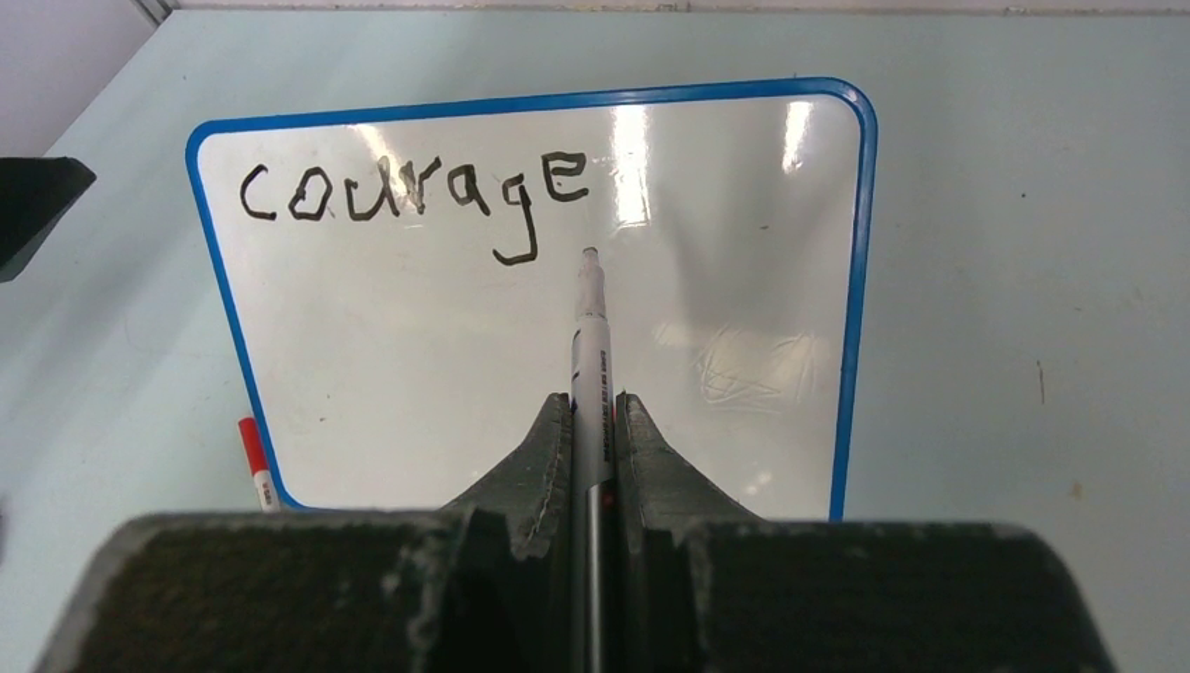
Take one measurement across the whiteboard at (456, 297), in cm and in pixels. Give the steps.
Actual size ≈ 29.8 cm
Opposite edges: (223, 297), (862, 297)
Apparent size = 862 − 223 = 639 px
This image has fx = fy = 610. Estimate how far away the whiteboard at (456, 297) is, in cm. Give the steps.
Depth = focal length × actual size ÷ apparent size = 610 × 29.8 ÷ 639 = 28.4 cm
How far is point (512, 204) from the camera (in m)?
0.251
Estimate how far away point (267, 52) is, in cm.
61.3
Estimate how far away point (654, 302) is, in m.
0.253
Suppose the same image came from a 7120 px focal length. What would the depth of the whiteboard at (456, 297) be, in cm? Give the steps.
Depth = focal length × actual size ÷ apparent size = 7120 × 29.8 ÷ 639 = 332.0 cm
